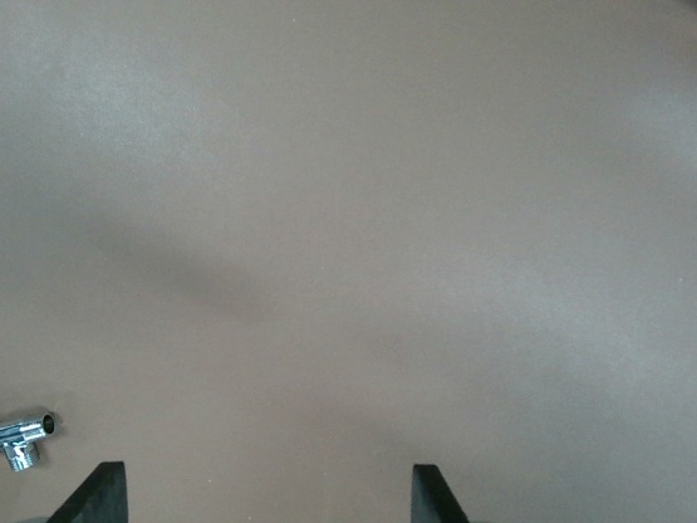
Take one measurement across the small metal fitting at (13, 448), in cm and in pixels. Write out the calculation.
Real size ≈ 3.8 cm
Opposite edges: (8, 420), (17, 470)
Apparent size = √((17 − 8)² + (470 − 420)²) = 51 px
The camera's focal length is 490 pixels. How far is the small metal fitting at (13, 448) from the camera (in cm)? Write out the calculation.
Depth = focal length × real size / apparent size = 490 × 3.8 / 51 = 36.5 cm
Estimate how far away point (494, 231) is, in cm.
33.0
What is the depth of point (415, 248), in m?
0.334
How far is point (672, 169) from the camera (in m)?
0.318
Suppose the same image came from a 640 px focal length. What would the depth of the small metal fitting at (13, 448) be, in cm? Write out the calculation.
Depth = focal length × real size / apparent size = 640 × 3.8 / 51 = 47.7 cm
